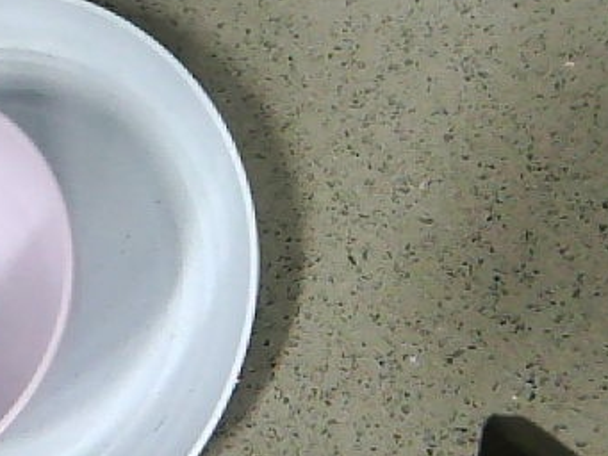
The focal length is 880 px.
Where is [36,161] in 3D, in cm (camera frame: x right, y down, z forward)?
(-8.4, -2.1, 27.3)

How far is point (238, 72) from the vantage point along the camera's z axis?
1.132ft

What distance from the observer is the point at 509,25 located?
0.343 m

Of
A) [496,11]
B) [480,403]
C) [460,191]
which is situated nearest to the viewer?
[480,403]

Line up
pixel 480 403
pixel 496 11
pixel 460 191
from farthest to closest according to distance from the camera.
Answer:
pixel 496 11
pixel 460 191
pixel 480 403

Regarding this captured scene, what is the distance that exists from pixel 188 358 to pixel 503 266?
0.114m

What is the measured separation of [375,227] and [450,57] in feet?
0.237

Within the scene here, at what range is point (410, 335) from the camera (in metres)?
0.309

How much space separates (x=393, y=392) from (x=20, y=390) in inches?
4.89

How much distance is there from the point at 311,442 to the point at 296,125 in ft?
0.387

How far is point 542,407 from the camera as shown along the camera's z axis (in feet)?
0.983

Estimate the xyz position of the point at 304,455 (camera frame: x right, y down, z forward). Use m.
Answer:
(0.000, 0.077, 0.299)

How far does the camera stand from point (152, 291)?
0.314 metres

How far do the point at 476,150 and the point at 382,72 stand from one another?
47mm

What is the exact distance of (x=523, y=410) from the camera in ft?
0.983

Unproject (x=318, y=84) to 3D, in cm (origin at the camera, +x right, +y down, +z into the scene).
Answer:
(0.6, -5.5, 34.1)

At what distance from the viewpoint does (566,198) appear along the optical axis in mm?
321

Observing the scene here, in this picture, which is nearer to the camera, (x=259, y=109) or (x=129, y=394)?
(x=129, y=394)

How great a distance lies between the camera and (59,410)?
30.4cm

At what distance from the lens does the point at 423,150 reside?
330 mm

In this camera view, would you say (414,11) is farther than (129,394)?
Yes

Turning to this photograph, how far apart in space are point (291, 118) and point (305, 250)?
53 millimetres

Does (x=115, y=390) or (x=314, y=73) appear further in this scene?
(x=314, y=73)
